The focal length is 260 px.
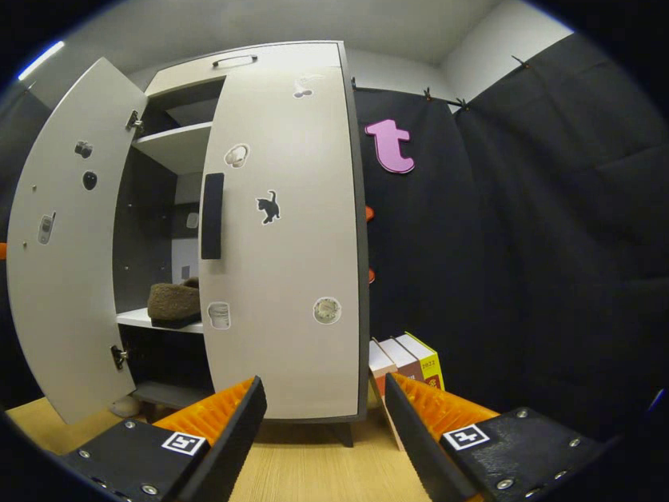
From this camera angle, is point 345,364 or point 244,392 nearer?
point 244,392

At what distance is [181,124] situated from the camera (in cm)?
58.6

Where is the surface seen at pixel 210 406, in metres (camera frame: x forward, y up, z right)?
(0.095, -0.090, -0.062)

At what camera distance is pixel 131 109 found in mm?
345

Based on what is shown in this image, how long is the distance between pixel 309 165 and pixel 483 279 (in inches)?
32.73

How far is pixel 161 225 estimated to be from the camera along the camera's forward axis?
1.934ft

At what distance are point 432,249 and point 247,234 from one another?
719 mm

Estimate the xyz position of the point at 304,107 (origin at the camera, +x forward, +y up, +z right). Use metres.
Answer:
(0.403, 0.304, -0.052)

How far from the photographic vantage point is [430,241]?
0.896 meters

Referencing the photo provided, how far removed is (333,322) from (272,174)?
0.929 ft

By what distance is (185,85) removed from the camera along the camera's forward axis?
40.9 centimetres

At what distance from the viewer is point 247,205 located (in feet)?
1.246

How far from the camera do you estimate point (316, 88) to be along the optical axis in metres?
0.411

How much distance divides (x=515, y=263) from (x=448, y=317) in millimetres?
341

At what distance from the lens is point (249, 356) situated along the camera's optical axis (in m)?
0.365

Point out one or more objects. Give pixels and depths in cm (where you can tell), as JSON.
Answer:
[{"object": "pale shoe cabinet", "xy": [237, 60]}, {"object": "brown fuzzy shoe", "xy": [174, 301], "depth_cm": 37.6}]

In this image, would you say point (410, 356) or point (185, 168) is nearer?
point (410, 356)
